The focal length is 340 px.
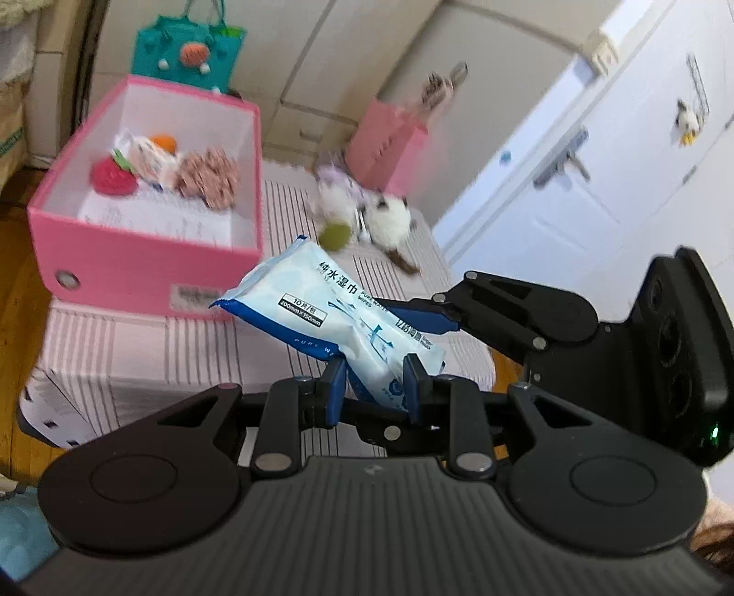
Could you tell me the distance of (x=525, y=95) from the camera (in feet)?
2.233

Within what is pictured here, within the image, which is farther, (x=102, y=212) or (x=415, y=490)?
(x=102, y=212)

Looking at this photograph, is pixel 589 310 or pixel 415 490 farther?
pixel 589 310

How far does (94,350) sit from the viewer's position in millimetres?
225

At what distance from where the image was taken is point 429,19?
99.9 cm

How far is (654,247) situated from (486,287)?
148.7 centimetres

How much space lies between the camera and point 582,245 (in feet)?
3.756

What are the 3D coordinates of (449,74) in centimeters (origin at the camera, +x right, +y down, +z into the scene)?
(24.6, -65.6, 90.9)

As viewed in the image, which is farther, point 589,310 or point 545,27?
point 545,27

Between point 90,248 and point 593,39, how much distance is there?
0.940 m

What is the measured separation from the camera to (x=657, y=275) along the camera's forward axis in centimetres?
13.7

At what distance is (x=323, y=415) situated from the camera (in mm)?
99

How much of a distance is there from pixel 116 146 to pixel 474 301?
0.498 metres

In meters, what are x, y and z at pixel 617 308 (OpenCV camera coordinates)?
(1.116, 0.114, 1.255)

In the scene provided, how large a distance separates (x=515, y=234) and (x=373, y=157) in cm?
51.5

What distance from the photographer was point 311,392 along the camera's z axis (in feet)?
0.335

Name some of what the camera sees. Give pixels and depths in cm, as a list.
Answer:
- pink paper bag (390, 142): 99.6 cm
- pink box (142, 257): 21.5 cm
- teal bag (188, 51): 61.8 cm
- green ball (334, 237): 46.4 cm

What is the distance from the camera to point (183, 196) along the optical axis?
38.5cm
